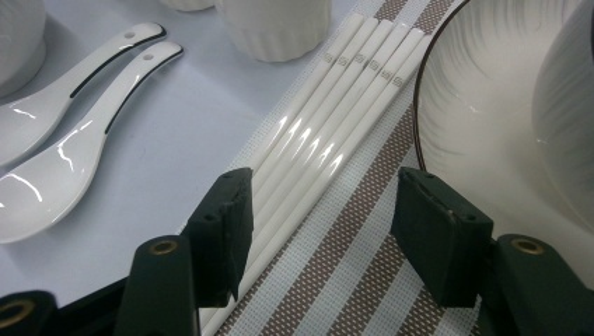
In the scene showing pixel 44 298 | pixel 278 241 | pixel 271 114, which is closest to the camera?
pixel 44 298

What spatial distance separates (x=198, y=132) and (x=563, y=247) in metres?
0.176

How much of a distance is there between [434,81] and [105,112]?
6.47 inches

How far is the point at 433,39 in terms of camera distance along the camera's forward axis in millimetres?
130

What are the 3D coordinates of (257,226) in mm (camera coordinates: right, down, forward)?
(-18, 27, 140)

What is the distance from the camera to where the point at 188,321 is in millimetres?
49

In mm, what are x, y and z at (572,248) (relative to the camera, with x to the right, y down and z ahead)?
(113, 33, 124)

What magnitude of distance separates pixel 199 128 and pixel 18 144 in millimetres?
95

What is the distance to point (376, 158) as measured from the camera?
0.485ft

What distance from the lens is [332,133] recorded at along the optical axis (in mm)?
151

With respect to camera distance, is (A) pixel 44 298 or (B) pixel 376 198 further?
(B) pixel 376 198

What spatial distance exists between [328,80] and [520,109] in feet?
0.312

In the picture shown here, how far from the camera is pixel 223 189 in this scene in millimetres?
85

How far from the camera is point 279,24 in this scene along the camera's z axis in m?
0.144

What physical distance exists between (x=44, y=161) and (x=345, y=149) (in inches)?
6.05

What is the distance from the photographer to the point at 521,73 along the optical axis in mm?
151

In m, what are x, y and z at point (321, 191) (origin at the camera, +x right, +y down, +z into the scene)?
(0.012, 0.011, 0.143)

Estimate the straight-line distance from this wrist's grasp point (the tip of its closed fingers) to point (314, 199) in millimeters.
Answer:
31

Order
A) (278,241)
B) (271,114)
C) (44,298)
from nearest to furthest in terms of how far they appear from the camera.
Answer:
(44,298) < (278,241) < (271,114)

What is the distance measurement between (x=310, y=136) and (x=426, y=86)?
0.187 feet

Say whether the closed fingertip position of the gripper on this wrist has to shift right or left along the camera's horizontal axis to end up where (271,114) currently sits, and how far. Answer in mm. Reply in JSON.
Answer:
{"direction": "left", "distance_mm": 22}

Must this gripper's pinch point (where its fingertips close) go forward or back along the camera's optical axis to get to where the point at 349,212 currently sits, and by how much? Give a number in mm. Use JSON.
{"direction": "forward", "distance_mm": 28}

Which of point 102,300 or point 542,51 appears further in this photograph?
point 542,51

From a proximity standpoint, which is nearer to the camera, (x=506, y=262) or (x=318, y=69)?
(x=506, y=262)

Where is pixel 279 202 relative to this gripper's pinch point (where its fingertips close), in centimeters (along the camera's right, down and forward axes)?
(-1.7, 0.9, 3.1)

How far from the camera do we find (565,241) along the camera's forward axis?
0.126 m

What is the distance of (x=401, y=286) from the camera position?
127mm
